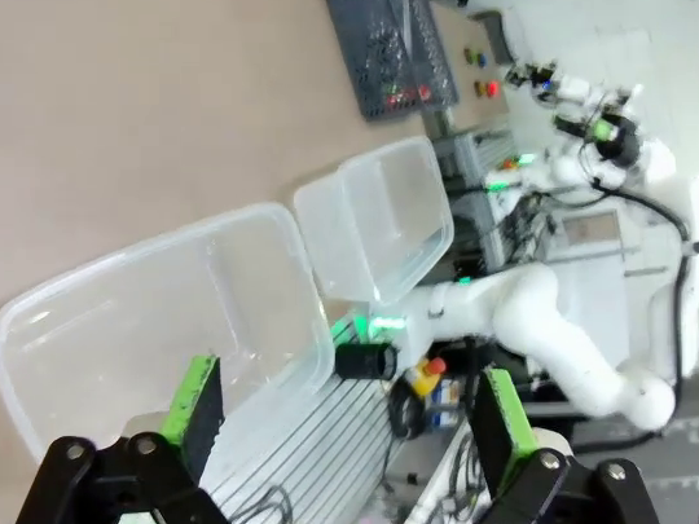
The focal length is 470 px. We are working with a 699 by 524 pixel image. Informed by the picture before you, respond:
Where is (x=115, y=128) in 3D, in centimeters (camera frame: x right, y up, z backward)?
(-24.1, 13.9, -43.2)

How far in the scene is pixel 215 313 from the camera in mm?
518

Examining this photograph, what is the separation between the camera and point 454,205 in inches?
79.74

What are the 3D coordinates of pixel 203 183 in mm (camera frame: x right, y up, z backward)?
(-170, 92, -526)

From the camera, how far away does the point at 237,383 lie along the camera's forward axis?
53.3 cm

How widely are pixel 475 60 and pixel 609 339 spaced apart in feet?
4.937

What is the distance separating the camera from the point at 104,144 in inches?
16.48

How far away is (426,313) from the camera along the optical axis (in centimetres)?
97.2

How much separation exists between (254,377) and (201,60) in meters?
0.406

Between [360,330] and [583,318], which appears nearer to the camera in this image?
[360,330]

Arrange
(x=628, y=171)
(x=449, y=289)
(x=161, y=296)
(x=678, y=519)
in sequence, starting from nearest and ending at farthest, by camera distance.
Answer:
(x=161, y=296)
(x=628, y=171)
(x=449, y=289)
(x=678, y=519)

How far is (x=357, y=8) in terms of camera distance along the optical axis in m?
0.752

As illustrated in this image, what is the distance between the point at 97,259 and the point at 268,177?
0.277m

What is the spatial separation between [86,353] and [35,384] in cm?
5.9

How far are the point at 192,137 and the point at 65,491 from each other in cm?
49.9

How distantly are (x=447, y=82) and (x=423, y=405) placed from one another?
0.762 m

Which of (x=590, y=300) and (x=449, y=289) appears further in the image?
(x=590, y=300)

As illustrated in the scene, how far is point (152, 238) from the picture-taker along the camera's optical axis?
0.448m

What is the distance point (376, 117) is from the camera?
0.844 meters

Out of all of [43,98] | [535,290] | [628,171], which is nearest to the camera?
[43,98]

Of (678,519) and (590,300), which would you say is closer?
(678,519)

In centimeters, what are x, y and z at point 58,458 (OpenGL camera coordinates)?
(-6.4, -4.4, -8.4)

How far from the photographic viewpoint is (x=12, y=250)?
333 mm
